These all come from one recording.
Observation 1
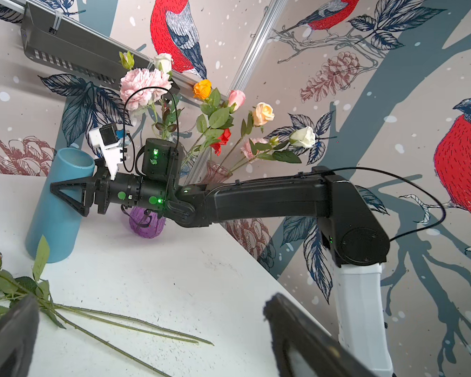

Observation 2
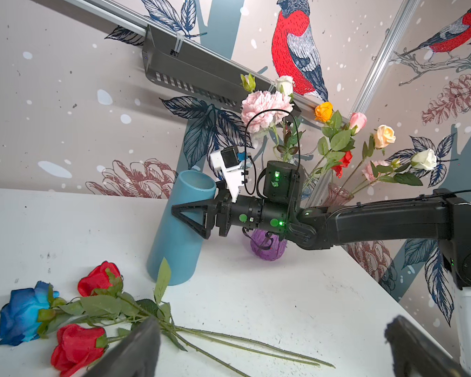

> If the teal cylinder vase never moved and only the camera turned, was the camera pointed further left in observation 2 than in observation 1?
yes
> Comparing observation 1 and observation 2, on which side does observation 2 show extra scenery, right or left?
left
